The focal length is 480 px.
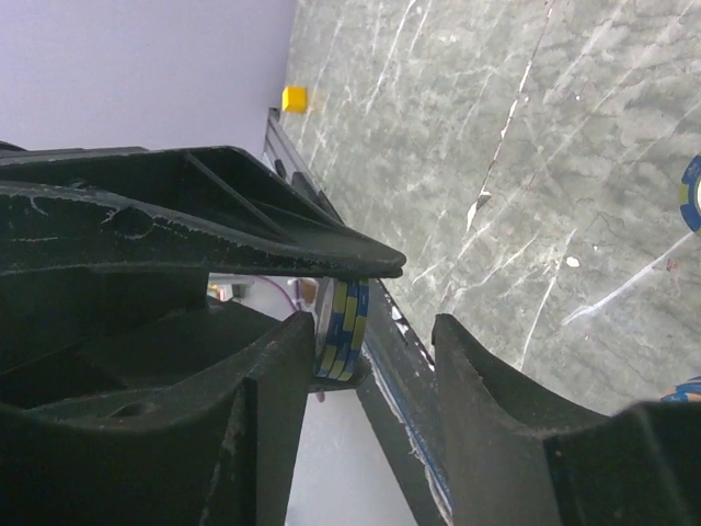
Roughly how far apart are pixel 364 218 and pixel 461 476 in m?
0.390

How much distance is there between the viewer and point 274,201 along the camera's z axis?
17.5cm

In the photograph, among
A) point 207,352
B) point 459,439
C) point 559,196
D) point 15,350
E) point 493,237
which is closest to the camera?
point 459,439

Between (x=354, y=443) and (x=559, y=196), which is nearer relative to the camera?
(x=559, y=196)

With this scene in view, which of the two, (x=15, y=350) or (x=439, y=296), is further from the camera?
(x=439, y=296)

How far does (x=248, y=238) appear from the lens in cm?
13.9

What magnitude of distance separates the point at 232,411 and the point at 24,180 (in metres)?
0.086

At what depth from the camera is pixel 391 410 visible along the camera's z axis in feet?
1.330

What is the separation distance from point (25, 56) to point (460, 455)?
0.765m

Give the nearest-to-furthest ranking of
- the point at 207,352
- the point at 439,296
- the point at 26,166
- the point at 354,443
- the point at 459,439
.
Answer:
the point at 459,439 < the point at 26,166 < the point at 207,352 < the point at 439,296 < the point at 354,443

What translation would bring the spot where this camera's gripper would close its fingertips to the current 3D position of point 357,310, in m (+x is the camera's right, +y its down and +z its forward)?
(-0.005, -0.003, 0.002)

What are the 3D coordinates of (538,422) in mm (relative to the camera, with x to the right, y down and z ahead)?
(26, 22, 64)

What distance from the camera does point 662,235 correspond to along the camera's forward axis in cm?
18.8

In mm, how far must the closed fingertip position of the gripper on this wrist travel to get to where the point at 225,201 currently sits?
62

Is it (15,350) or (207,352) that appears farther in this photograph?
(207,352)

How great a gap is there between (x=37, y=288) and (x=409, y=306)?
282mm

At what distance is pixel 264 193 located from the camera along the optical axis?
0.176m

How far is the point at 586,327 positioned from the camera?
22.4 cm

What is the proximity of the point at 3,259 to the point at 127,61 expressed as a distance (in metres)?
0.668

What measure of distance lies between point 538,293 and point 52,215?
22.3 centimetres

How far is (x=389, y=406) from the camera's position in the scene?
408 mm

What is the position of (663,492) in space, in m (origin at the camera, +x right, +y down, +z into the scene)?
(0.020, 0.014, 0.028)

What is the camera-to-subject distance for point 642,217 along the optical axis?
0.645ft

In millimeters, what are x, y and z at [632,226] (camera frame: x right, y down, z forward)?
(126, -16, 201)

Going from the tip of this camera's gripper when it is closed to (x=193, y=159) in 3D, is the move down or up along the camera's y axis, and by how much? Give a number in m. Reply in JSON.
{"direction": "up", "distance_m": 0.052}

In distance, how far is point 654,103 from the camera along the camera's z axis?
0.191 metres

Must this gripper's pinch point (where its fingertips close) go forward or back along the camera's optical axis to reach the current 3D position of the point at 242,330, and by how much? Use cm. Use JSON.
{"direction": "forward", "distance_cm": 3.6}
